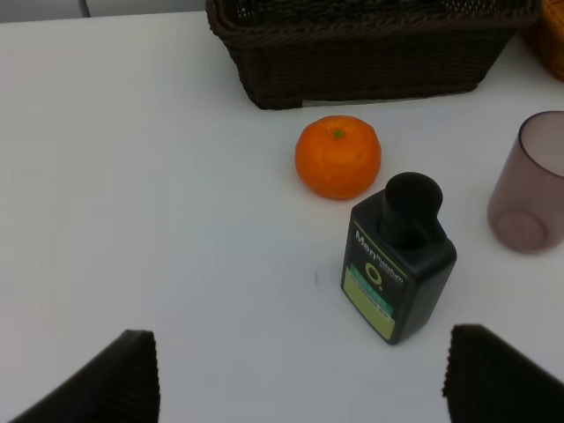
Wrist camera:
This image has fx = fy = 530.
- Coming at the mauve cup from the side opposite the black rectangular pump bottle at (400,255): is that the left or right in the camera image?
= right
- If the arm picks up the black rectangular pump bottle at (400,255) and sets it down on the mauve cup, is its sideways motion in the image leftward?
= no
